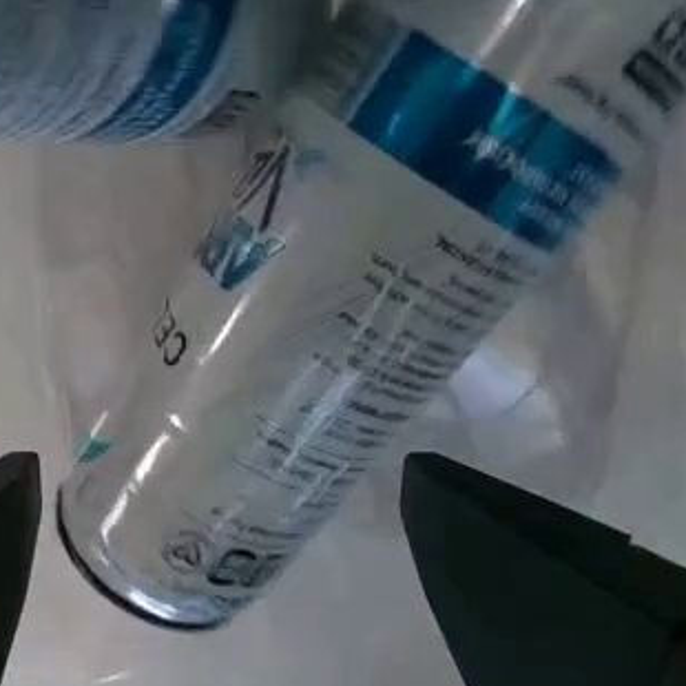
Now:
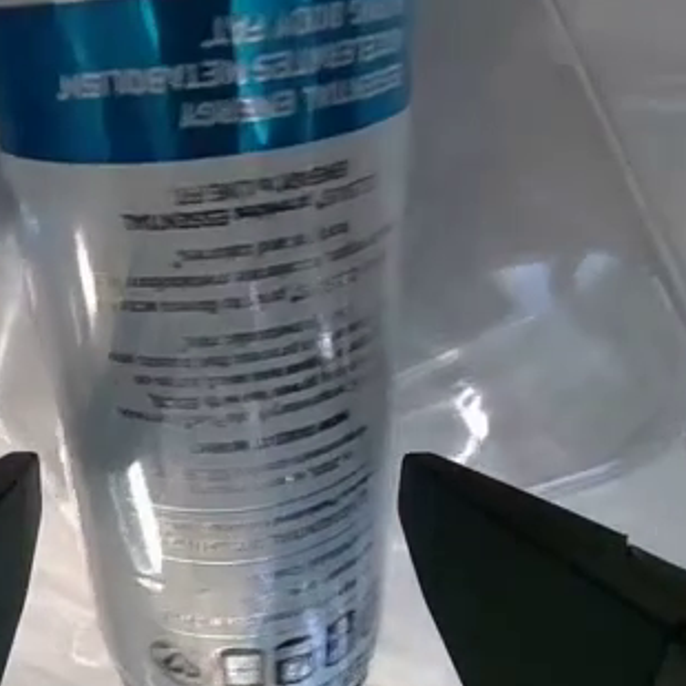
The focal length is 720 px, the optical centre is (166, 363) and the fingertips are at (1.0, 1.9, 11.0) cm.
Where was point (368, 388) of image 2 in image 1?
[424, 405]
